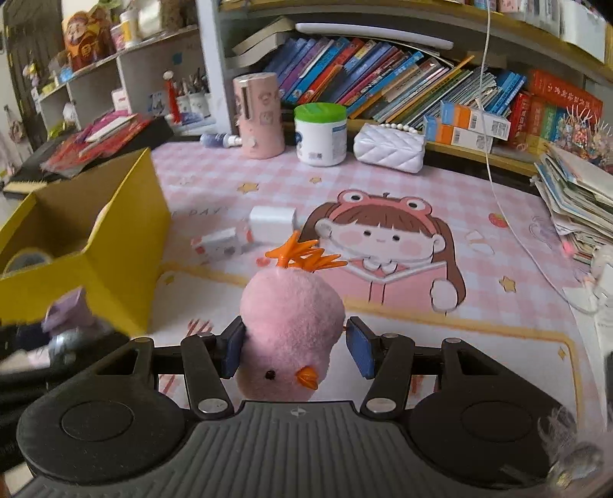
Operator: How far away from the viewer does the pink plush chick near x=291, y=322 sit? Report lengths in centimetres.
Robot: 11.3 cm
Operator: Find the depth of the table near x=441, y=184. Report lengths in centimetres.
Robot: 44.5 cm
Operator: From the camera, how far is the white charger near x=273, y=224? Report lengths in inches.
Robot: 12.8 in
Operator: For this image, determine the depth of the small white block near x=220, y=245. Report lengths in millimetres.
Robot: 324 mm
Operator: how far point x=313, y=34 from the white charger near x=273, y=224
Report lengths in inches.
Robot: 18.8 in
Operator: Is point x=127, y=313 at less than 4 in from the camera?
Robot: No
